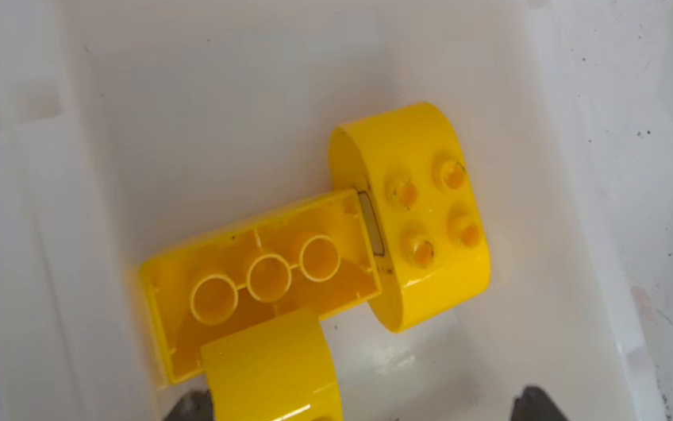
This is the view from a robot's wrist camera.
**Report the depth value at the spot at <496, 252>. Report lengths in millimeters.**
165 millimeters.

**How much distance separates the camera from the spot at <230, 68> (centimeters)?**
18 centimeters.

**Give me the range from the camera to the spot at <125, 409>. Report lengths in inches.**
4 inches.

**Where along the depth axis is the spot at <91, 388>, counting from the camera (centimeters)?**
10 centimeters.

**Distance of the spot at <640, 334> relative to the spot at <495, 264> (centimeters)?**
4 centimeters.

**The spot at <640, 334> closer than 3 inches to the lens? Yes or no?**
No.

